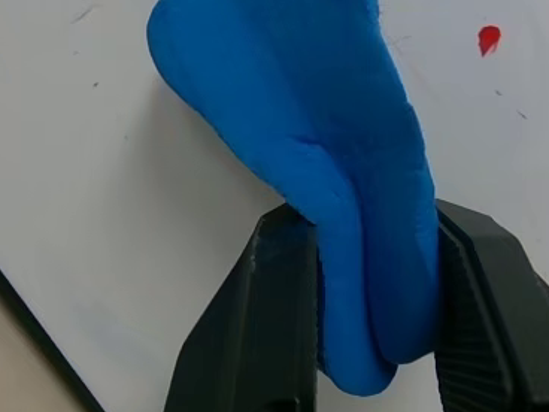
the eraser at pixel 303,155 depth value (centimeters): 9.2
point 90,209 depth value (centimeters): 11.8
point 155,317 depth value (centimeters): 12.1
